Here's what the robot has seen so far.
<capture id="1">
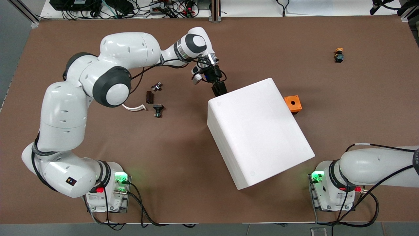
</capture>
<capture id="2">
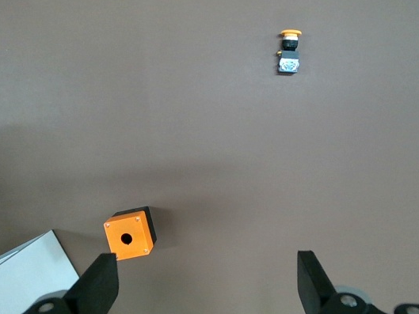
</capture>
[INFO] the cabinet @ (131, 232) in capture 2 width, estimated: 3.4 in
